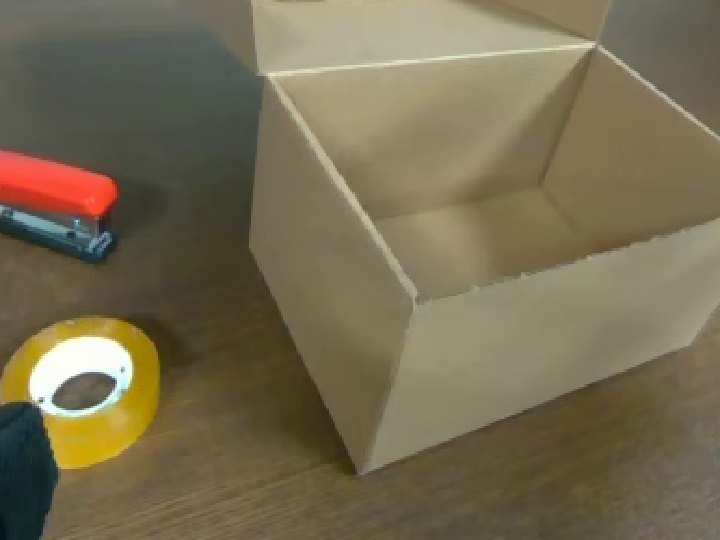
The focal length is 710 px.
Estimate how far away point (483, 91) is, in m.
0.36
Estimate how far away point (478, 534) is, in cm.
26.4
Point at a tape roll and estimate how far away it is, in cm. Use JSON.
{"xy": [85, 346], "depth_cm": 27.4}
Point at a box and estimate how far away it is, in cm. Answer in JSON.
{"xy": [513, 223], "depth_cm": 40.8}
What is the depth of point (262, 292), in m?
0.33
